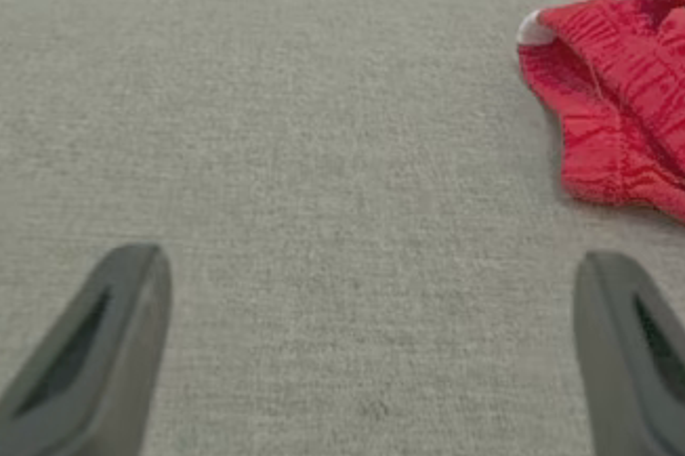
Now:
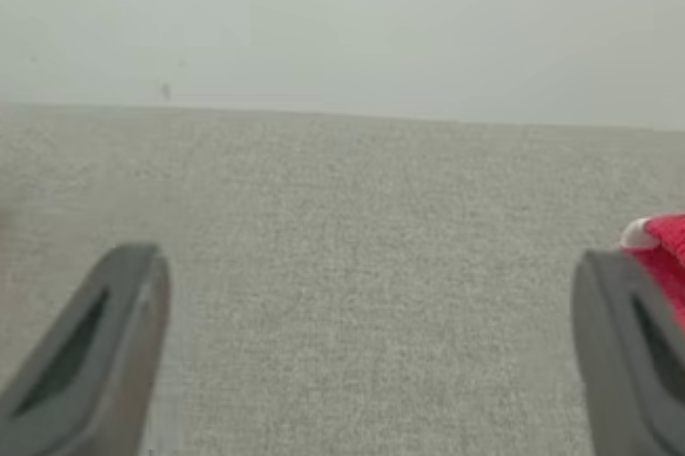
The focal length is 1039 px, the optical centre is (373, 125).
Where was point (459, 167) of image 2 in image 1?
out of view
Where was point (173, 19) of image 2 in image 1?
out of view
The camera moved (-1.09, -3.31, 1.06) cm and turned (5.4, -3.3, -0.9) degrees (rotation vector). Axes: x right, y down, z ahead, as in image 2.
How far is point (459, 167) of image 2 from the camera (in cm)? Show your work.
In image 1: out of view, so can't triangulate
Depth by eye ~ 39.8 cm
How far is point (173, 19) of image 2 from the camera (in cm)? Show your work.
In image 1: out of view, so can't triangulate
Depth by eye ~ 71.3 cm
